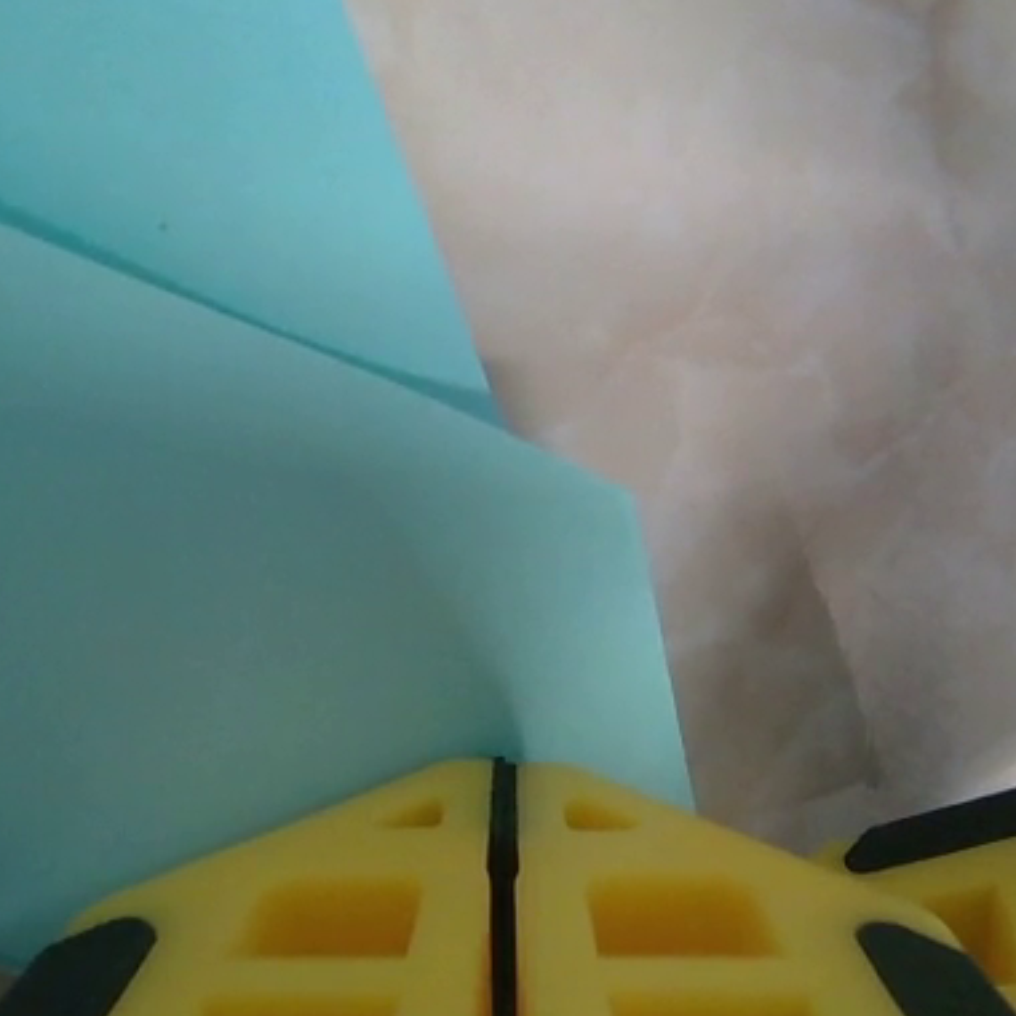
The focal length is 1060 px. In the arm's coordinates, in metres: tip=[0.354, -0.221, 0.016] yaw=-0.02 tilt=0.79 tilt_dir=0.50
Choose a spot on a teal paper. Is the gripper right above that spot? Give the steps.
Teal paper: at (65, 578)
Where the gripper would land: (488, 803)
Error right in the image ≈ -0.038 m
Error up in the image ≈ 0.026 m
Image right, in the arm's axes = (cos(yaw), sin(yaw)) = (cos(-0.02), sin(-0.02)) = (1.000, -0.020)
Image up, in the arm's axes = (-sin(yaw), cos(yaw)) = (0.020, 1.000)
Move = error right × image right + error up × image up = -0.038 × (1.000, -0.020) + 0.026 × (0.020, 1.000) = (-0.037, 0.027) m
New position = tip + move = (0.354, -0.221) + (-0.037, 0.027) = (0.317, -0.194) m
Distance to move = √((-0.037)² + 0.027²) = 0.046 m
Lined up (within 0.02 m)? 0.046 ≥ 0.02, so no
